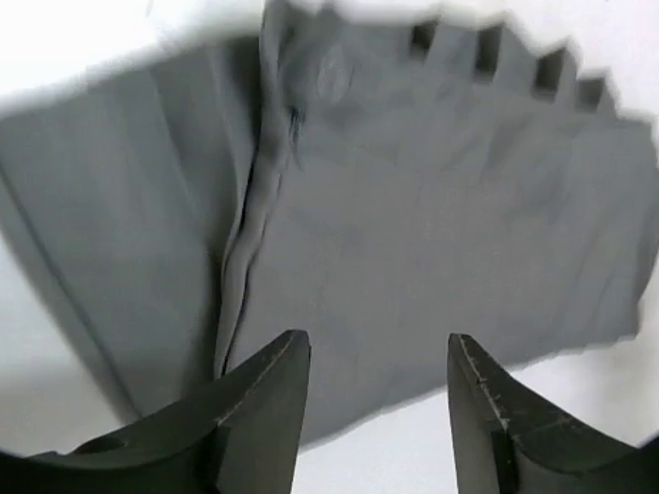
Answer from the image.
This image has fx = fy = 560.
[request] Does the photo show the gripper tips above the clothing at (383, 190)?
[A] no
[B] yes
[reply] [A] no
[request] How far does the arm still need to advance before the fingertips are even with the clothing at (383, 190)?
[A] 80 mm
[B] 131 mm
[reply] [B] 131 mm
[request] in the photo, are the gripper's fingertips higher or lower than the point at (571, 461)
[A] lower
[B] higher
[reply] [B] higher
